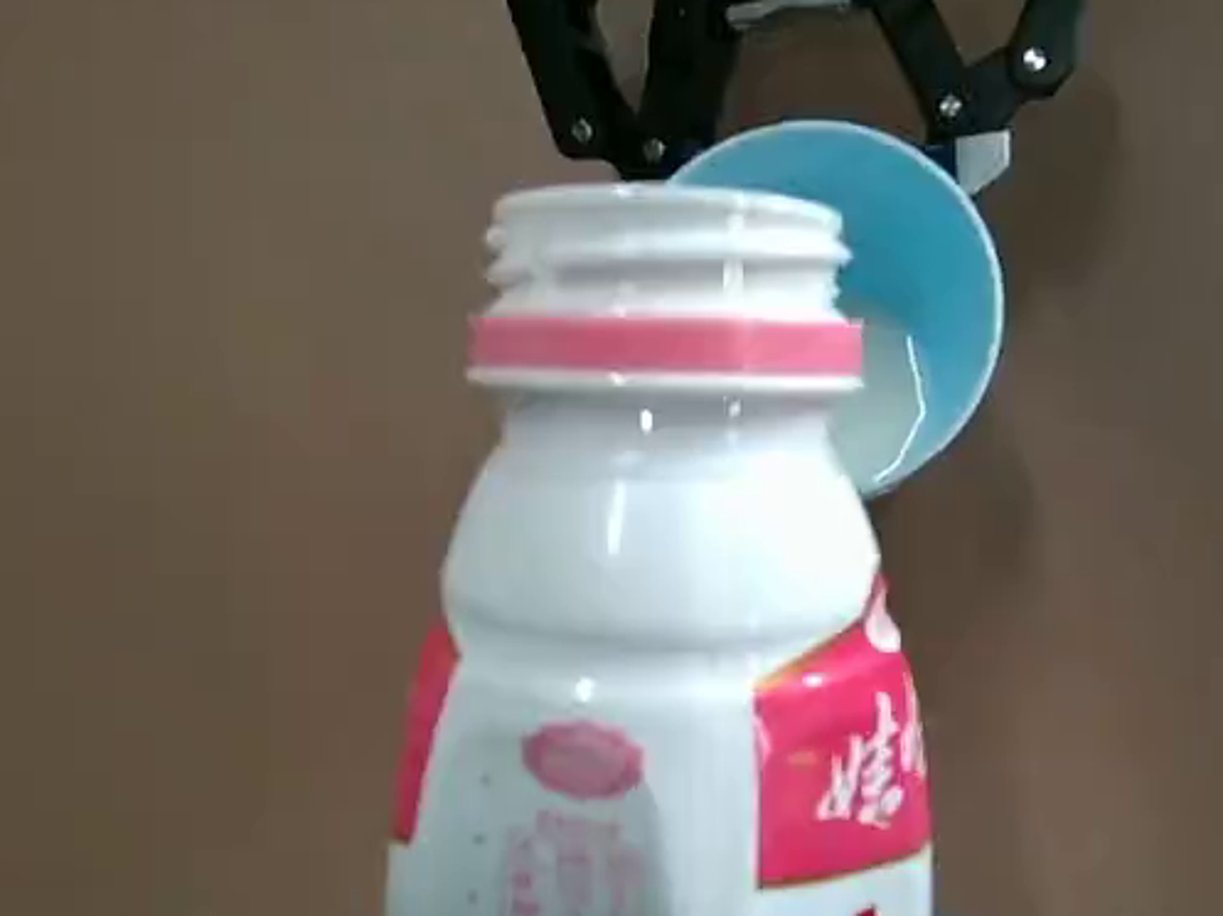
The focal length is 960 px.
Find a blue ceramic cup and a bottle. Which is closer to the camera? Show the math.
Blue ceramic cup: pixel (921, 281), depth ~ 19.6 cm
Bottle: pixel (658, 867), depth ~ 8.3 cm
Depths: 8.3 < 19.6
Closer: bottle
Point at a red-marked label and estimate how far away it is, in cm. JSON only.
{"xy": [837, 732], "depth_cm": 8.8}
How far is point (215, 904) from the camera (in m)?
0.265
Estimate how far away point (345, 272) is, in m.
0.281
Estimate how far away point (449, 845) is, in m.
0.088
